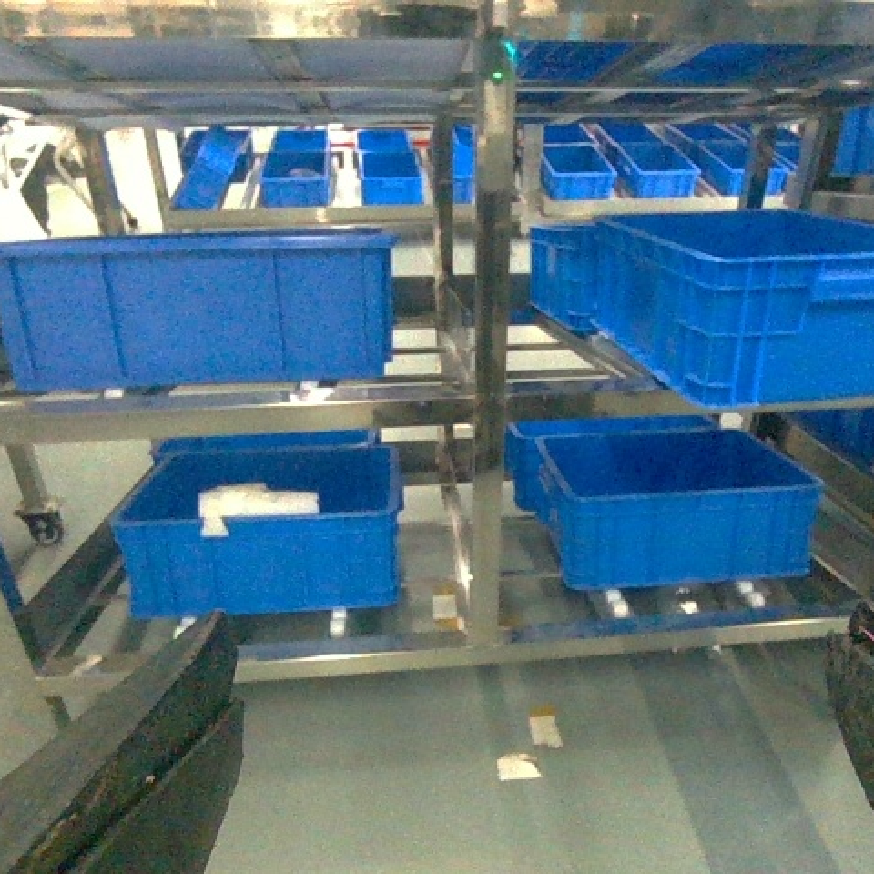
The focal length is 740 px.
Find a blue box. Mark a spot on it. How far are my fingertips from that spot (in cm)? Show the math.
Where the fingertips would meet: at (543, 622), depth ~ 10.0 cm
Blue box: at (328, 559), depth ~ 113.0 cm
Forward = object depth - fingertip depth = 113.0 - 10.0 = 103.0 cm
Right of the fingertips ~ -23.8 cm
Down from the fingertips ~ 13.8 cm
Total distance = sqrt(forward**2 + right**2 + down**2) = sqrt(103.0**2 + (-23.8)**2 + 13.8**2) = 106.6 cm
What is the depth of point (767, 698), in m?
1.36
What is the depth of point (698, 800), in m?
1.19
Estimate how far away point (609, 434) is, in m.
1.45
